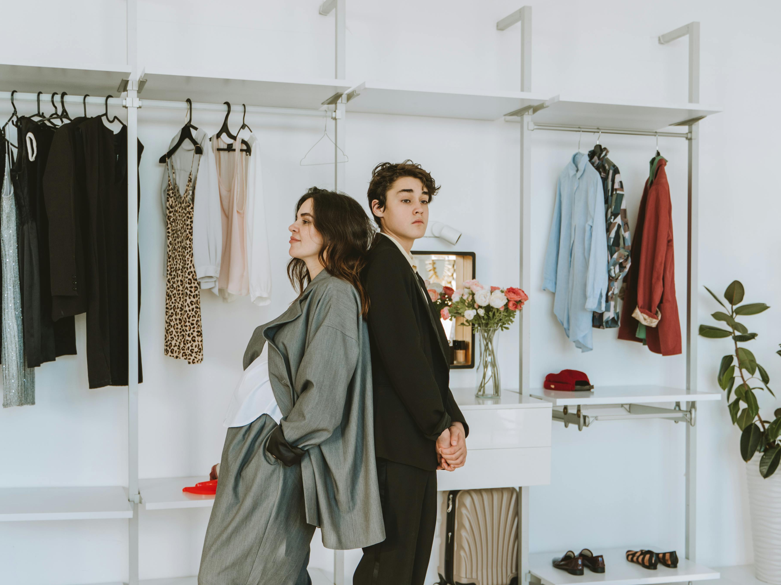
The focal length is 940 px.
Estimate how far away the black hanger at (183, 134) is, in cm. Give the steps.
Edge pixels: (188, 98), (161, 163)
Actual span: about 28.2 cm
Apparent span = sqrt((188 - 161)^2 + (163 - 98)^2) = 70 px
Depth = focal length * actual span / apparent span = 940 * 28.2 / 70 = 378.7 cm
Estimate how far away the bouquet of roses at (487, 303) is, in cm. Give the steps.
Edge pixels: (445, 295), (522, 307)
Actual span: about 32.0 cm
Apparent span = sqrt((522 - 445)^2 + (307 - 295)^2) = 78 px
Depth = focal length * actual span / apparent span = 940 * 32.0 / 78 = 385.6 cm
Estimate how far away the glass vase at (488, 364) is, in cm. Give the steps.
Edge pixels: (488, 329), (488, 399)
Actual span: about 29.6 cm
Apparent span = 399 - 329 = 70 px
Depth = focal length * actual span / apparent span = 940 * 29.6 / 70 = 397.5 cm
